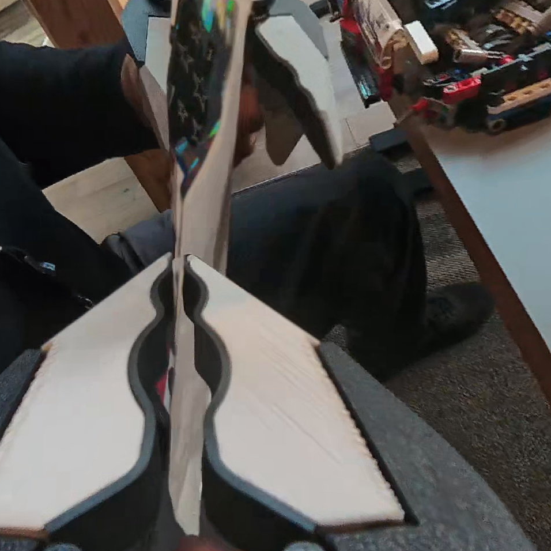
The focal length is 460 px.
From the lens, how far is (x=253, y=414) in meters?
0.080

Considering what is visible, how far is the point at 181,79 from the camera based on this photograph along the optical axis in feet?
0.452

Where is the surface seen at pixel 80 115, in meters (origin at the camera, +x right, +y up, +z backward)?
(-0.167, 0.134, -0.375)

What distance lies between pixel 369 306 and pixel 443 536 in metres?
0.523

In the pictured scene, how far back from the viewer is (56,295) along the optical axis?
0.316 m

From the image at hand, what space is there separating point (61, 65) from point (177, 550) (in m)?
0.379

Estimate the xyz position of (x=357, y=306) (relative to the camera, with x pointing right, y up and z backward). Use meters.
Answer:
(0.082, -0.037, -0.544)

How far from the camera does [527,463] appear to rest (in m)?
0.811

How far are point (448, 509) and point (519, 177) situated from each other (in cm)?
24.9

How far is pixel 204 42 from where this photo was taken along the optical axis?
129 millimetres

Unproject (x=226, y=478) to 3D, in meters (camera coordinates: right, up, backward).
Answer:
(-0.008, -0.031, -0.068)

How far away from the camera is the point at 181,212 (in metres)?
0.134

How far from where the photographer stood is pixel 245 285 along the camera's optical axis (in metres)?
0.449

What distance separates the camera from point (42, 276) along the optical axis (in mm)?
300

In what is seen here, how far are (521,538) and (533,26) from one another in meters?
0.307

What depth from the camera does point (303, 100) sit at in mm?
230
